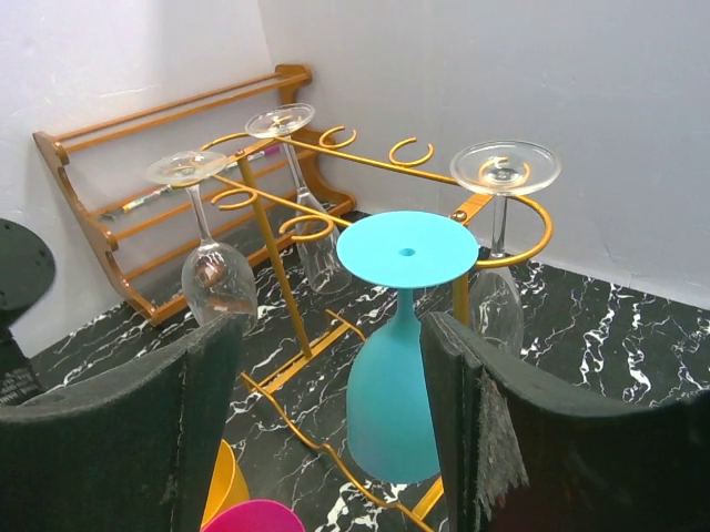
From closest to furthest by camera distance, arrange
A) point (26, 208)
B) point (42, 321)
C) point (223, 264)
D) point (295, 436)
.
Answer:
point (223, 264) < point (295, 436) < point (26, 208) < point (42, 321)

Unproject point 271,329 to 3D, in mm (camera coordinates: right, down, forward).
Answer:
(-134, 94, 690)

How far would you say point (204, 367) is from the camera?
11.3cm

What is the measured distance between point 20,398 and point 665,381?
0.645 metres

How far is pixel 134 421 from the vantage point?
0.250 feet

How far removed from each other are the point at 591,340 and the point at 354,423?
0.443 meters

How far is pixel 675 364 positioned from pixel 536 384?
1.974ft

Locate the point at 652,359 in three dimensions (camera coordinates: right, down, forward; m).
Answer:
(0.383, 0.116, 0.557)

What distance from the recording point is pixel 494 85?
67.2cm

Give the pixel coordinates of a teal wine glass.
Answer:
(399, 378)

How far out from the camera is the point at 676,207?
595 mm

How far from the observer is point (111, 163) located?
0.747m

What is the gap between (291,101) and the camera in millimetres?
943

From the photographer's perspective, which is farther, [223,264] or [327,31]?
[327,31]

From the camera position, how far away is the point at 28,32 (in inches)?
24.49

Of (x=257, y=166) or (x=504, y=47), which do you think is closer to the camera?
(x=504, y=47)

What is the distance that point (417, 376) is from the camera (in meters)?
0.258

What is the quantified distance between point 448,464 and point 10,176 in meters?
0.794
